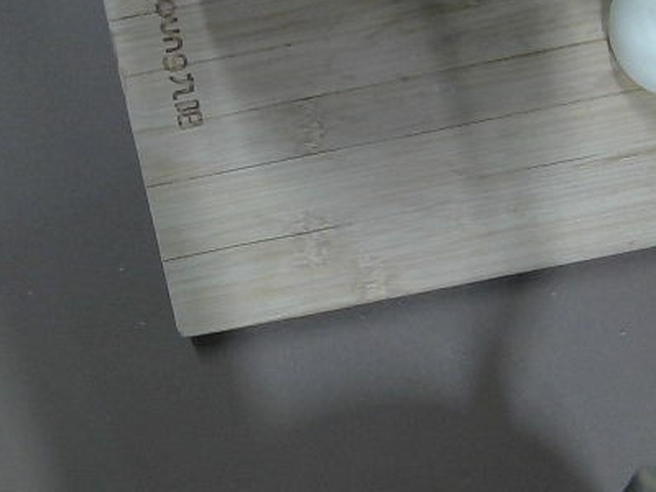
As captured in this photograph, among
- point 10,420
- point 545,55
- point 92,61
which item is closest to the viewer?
point 545,55

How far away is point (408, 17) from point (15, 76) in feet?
0.550

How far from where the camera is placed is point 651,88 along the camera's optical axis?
11.10 inches

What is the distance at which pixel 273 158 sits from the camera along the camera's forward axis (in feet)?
1.010

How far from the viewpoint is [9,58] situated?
32.5cm

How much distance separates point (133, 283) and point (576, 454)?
8.15 inches

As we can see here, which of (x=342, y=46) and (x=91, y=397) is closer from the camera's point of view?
(x=342, y=46)

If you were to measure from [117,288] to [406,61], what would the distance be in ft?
0.515

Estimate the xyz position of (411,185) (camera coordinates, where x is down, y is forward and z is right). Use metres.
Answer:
(-0.025, 0.306, 0.034)

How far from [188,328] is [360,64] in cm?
12.9

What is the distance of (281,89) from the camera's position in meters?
0.304

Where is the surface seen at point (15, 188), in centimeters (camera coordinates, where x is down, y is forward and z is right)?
(-2.5, 33.2, -13.4)

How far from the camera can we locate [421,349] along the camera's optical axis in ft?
1.083

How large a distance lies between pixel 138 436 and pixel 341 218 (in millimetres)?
134

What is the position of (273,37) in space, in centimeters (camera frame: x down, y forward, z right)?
(-8.3, 30.2, -2.2)

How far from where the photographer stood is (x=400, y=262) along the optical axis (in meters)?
0.311

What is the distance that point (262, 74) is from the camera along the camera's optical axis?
0.304m

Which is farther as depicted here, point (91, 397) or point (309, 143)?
point (91, 397)

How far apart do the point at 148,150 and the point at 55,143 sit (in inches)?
1.88

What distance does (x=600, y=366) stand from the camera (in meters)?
0.327

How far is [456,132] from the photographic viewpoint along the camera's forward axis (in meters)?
0.303

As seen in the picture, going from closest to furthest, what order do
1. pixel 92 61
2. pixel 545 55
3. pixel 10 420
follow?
pixel 545 55, pixel 92 61, pixel 10 420
